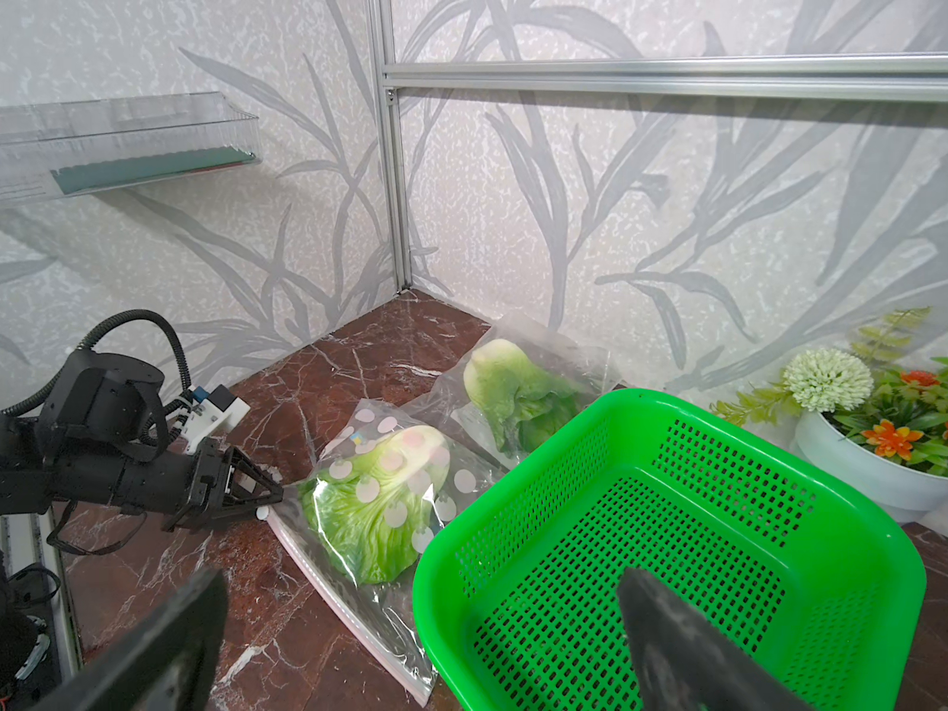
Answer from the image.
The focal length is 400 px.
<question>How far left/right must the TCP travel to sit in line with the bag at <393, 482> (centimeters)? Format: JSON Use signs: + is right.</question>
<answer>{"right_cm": -2.9}</answer>
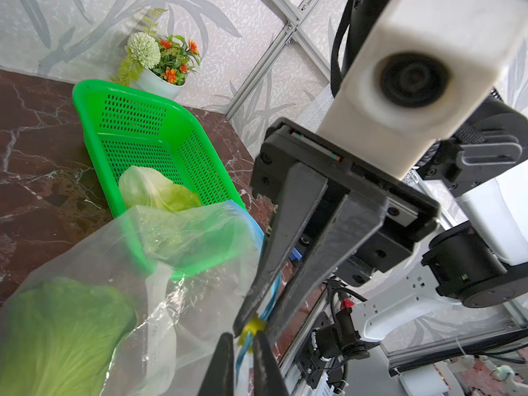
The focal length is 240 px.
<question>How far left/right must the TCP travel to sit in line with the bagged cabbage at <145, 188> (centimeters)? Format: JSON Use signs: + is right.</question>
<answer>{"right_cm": -16.3}</answer>
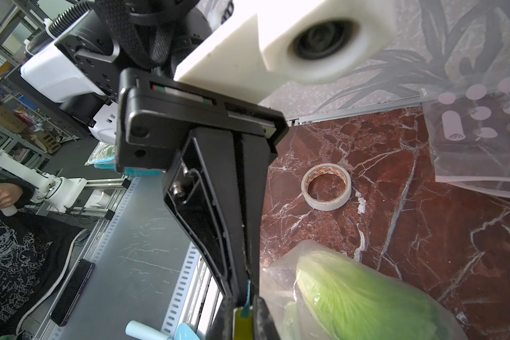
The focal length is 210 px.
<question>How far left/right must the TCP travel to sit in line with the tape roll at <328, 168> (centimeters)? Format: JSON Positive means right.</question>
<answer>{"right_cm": 18.4}</answer>
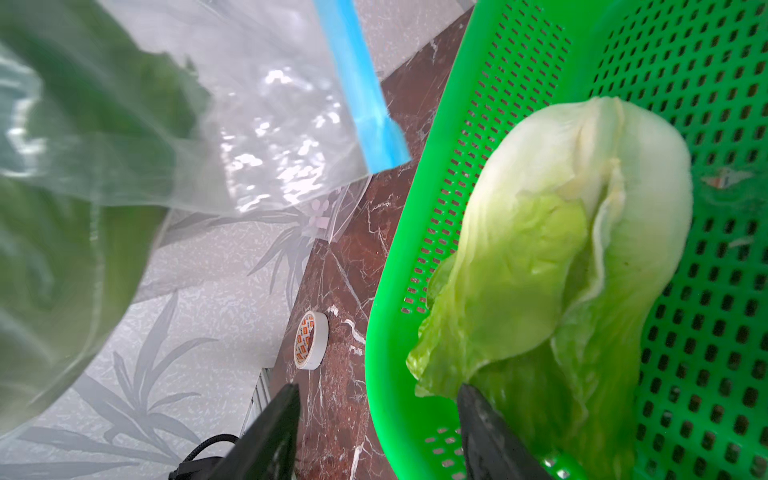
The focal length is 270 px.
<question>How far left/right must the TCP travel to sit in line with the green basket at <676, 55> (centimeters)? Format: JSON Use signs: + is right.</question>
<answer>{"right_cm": 19.1}</answer>
